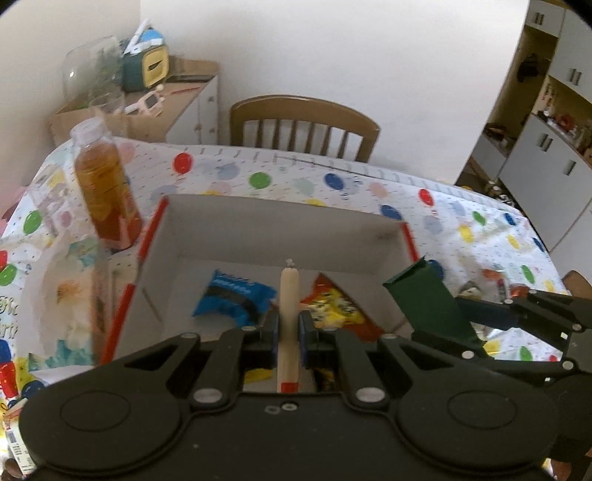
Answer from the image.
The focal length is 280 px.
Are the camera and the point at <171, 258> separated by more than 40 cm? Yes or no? No.
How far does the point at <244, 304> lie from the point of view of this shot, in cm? About 27.8 cm.
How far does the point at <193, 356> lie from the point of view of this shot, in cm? About 8.3 cm.
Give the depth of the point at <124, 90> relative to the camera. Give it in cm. About 61.3 cm.
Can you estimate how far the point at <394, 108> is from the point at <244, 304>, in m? About 1.116 m.
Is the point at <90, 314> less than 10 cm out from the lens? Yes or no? No.
